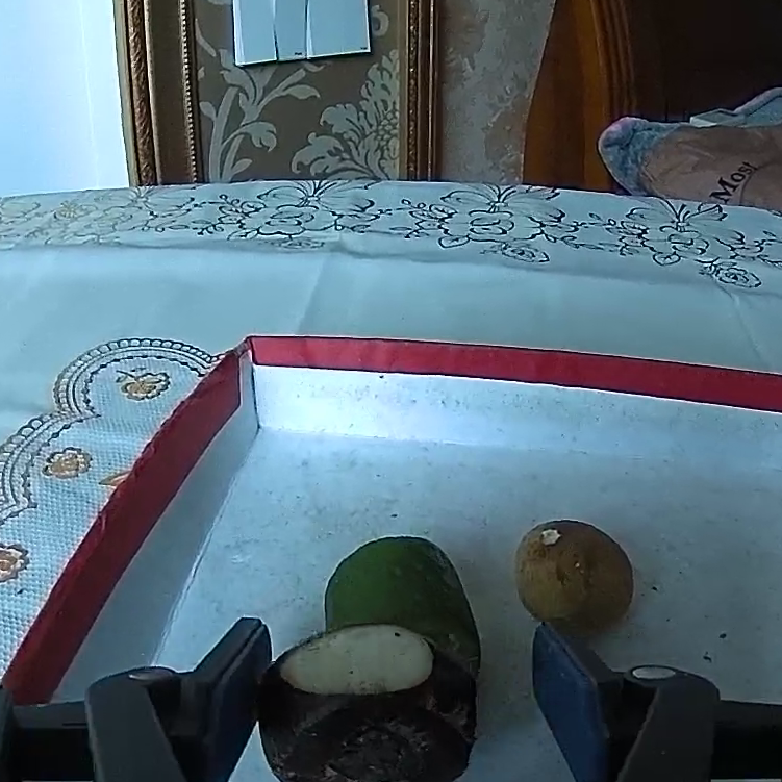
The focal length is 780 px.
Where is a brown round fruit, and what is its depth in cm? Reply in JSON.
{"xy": [572, 572], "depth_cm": 18.0}
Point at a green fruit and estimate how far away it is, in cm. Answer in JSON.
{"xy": [400, 594], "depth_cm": 15.8}
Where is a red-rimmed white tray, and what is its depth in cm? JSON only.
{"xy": [620, 371], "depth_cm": 24.1}
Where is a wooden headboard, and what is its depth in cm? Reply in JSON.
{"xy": [704, 58], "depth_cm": 115.3}
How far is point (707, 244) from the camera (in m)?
0.439
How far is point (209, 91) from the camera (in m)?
0.736
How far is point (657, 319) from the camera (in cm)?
34.6
